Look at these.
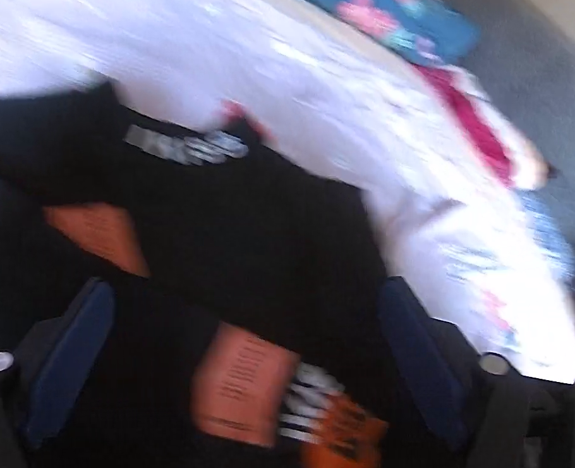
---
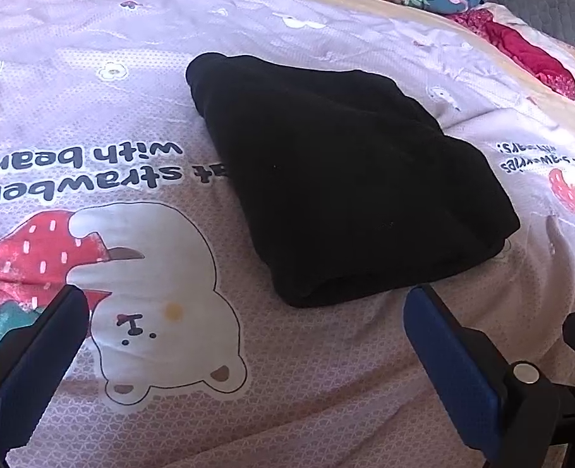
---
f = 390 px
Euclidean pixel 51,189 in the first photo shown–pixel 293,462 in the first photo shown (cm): 20.4
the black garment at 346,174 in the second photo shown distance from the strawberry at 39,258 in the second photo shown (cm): 19.4
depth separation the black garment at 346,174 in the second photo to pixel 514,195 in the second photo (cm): 14.8
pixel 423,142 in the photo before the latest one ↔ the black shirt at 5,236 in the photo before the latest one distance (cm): 67.2
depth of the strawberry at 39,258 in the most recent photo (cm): 20.0
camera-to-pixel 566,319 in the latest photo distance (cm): 24.4
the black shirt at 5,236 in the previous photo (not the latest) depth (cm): 15.4
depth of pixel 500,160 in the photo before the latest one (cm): 106.5
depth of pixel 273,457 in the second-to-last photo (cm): 18.8
